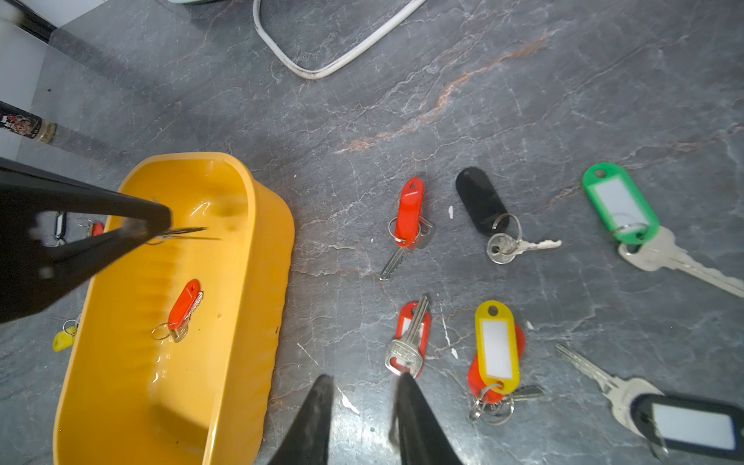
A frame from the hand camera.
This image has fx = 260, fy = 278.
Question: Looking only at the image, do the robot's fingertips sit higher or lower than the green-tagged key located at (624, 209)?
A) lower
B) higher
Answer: A)

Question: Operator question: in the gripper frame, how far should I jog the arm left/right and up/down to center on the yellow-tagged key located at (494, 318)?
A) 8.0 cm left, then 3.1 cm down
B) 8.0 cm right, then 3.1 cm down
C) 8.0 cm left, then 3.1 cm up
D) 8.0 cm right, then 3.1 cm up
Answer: B)

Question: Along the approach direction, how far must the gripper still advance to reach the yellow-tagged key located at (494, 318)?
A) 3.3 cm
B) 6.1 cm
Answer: B)

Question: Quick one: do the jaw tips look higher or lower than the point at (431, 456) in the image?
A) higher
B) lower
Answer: A)

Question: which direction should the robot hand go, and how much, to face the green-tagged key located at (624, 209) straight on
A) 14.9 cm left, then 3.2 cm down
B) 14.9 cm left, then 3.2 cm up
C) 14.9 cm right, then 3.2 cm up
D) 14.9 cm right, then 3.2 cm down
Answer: C)

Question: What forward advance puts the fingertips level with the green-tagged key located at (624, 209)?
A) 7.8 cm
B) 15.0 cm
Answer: A)

